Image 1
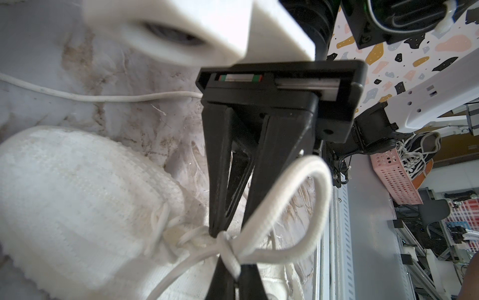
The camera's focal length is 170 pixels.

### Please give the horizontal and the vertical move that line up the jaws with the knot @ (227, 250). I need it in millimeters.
left: 4, then up: 19

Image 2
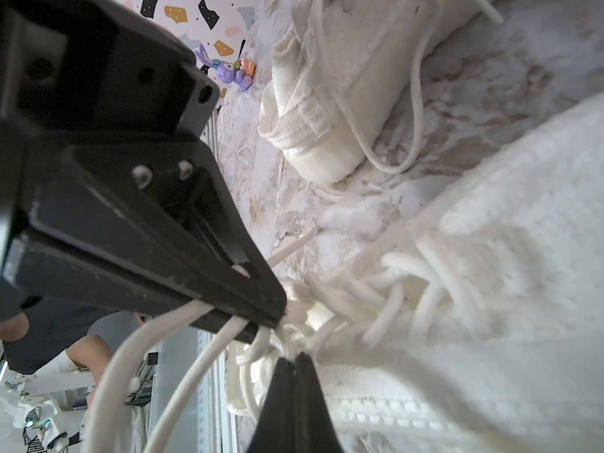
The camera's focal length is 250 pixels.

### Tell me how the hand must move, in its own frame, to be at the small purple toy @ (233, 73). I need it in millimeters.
left: 105, then up: 108, then forward: 410

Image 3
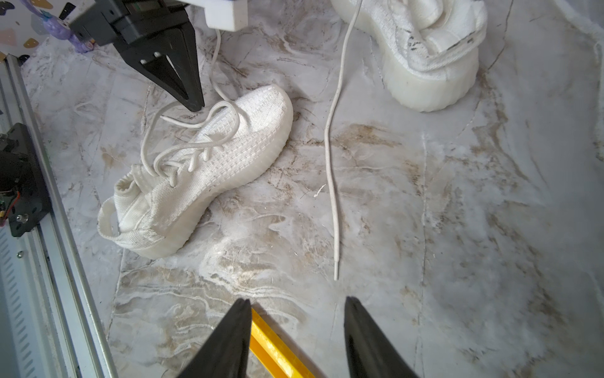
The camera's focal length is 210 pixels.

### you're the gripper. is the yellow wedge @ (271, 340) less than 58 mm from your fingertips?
no

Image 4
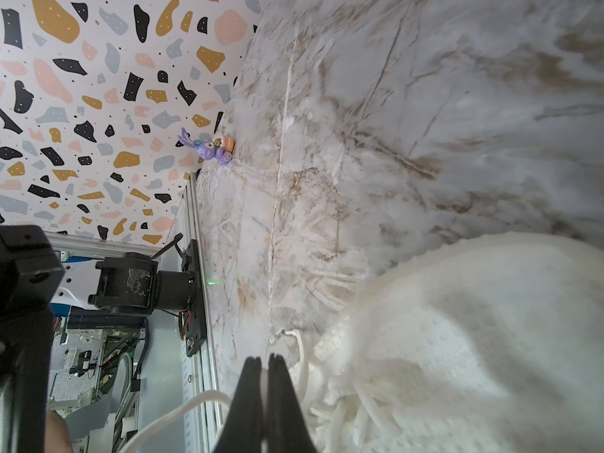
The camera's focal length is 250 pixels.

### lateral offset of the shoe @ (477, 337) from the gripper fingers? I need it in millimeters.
right: 81

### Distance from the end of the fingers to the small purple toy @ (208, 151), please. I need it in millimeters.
381

